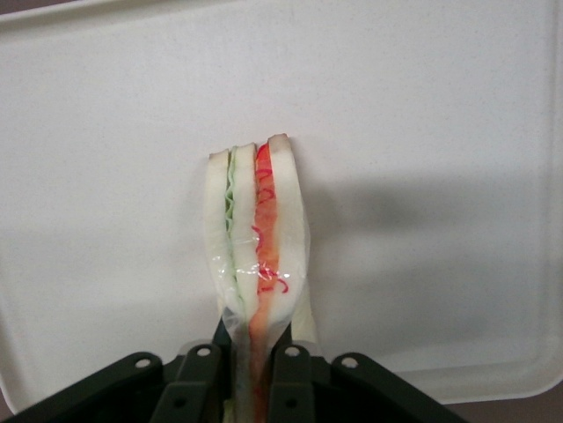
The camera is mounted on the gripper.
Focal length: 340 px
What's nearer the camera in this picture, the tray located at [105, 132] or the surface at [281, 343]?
the surface at [281, 343]
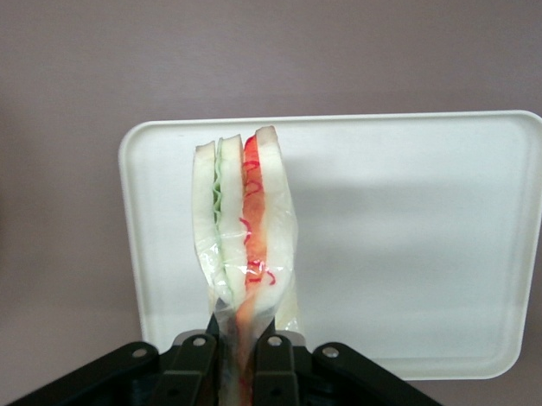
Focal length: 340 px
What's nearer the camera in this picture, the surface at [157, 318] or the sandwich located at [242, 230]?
the sandwich located at [242, 230]
